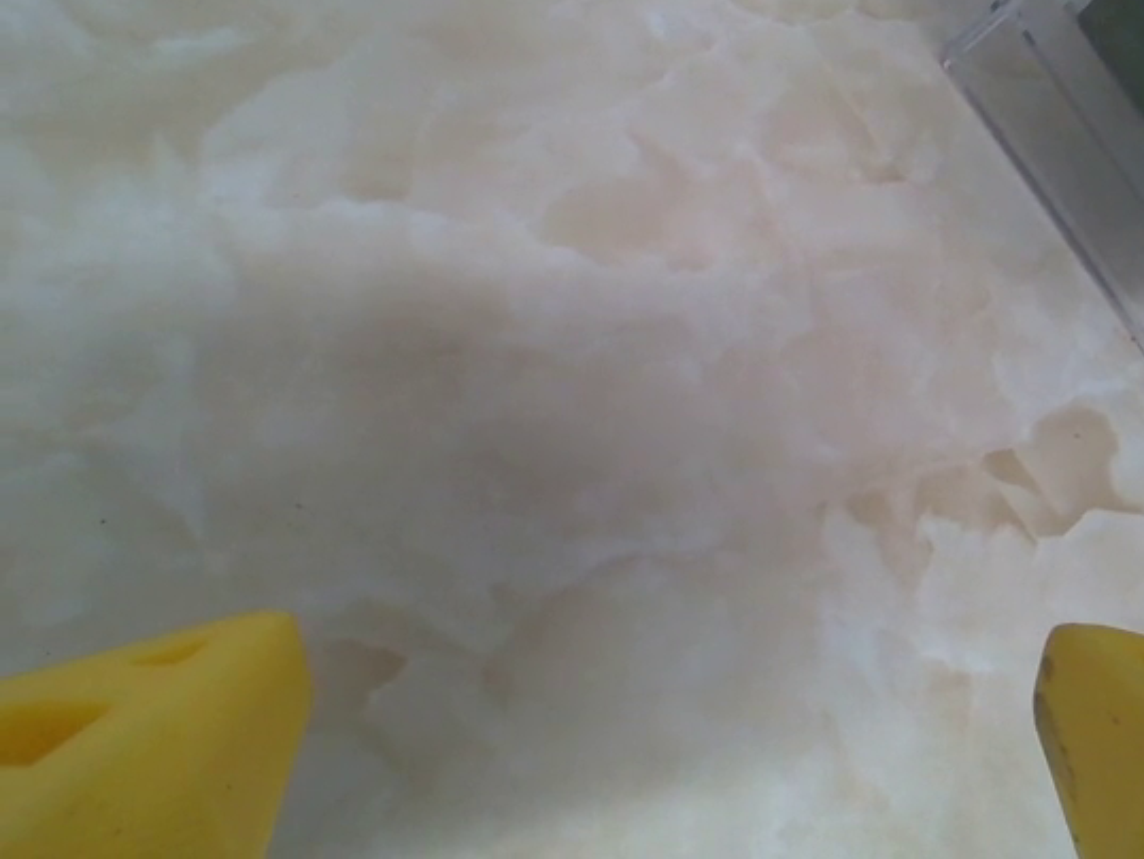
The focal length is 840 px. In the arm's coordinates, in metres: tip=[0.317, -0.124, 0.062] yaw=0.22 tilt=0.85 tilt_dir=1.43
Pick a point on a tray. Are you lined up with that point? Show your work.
Tray: at (1066, 156)
Where the gripper would land if it went straight down: (557, 653)
Gap right in the picture ≈ 0.126 m
Gap up in the picture ≈ 0.120 m
Picture right, in the arm's axes = (cos(yaw), sin(yaw)) = (cos(0.22), sin(0.22)) = (0.976, 0.218)
Picture up, in the arm's axes = (-sin(yaw), cos(yaw)) = (-0.218, 0.976)
Move = gap right × picture right + gap up × picture up = 0.126 × (0.976, 0.218) + 0.120 × (-0.218, 0.976) = (0.097, 0.145) m
Target = tip + move = (0.317, -0.124) + (0.097, 0.145) = (0.414, 0.021) m
Length of the move = √(0.097² + 0.145²) = 0.174 m
Lined up (within 0.02 m)? 0.174 ≥ 0.02, so no
